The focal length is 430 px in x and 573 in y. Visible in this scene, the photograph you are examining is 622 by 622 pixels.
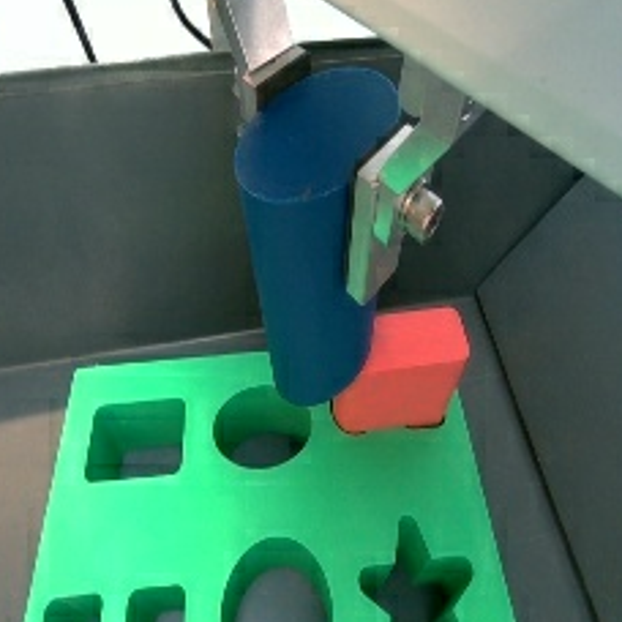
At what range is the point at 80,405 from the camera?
244 millimetres

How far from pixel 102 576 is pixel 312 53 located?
235 mm

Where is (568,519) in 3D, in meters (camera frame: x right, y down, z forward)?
(0.158, 0.096, 0.261)

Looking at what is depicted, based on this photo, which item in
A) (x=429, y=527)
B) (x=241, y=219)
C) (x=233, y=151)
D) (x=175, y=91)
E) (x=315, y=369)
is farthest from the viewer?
(x=241, y=219)

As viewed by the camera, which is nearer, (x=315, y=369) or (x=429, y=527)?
(x=315, y=369)

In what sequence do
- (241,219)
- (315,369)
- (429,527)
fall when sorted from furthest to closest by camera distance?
(241,219)
(429,527)
(315,369)

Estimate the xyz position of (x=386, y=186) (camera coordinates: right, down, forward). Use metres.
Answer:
(0.020, -0.025, 0.113)

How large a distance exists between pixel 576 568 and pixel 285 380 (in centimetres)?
21.0

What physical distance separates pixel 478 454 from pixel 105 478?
0.239 m

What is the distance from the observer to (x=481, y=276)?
1.121 ft

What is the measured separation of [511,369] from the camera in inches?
12.15

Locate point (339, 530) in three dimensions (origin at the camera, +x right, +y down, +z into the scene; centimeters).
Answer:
(1.5, 8.4, 21.6)

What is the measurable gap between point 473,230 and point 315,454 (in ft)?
0.583

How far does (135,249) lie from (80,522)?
0.435 feet

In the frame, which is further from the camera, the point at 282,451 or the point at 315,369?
the point at 282,451

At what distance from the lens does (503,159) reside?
0.289 meters

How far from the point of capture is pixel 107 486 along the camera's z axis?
223mm

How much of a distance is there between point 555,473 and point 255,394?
0.637 feet

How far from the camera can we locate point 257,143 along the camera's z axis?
0.440ft

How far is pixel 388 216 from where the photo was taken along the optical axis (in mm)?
116

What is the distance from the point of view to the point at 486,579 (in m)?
0.207

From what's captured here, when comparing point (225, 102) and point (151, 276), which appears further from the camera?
point (151, 276)

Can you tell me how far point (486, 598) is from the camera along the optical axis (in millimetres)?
203
